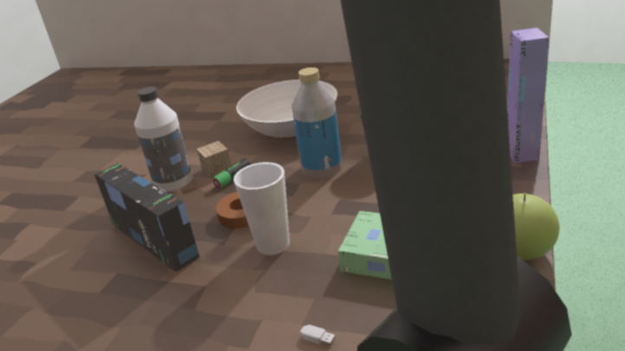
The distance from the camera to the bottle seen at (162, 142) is 36 inches.
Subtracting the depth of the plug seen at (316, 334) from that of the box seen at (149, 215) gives 5 inches.
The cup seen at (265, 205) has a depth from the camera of 28 inches.
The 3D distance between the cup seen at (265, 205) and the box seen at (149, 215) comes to 6 inches.
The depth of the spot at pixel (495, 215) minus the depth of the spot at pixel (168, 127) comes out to -24 inches.
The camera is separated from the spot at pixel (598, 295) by 64 inches.
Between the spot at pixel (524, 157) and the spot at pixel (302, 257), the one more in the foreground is the spot at pixel (302, 257).
